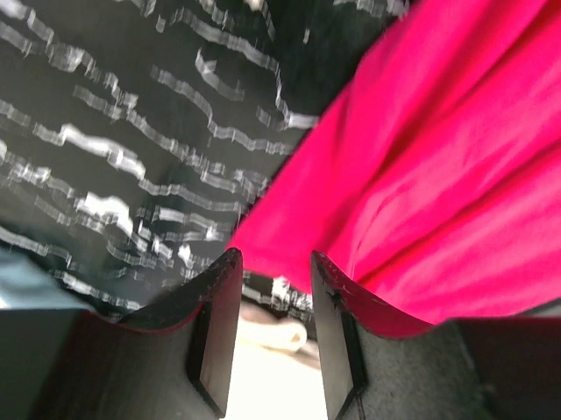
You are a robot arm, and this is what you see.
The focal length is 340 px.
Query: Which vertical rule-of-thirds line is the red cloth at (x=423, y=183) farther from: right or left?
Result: Left.
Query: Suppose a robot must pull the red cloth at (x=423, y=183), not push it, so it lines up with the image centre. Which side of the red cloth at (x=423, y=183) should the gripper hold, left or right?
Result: Left.
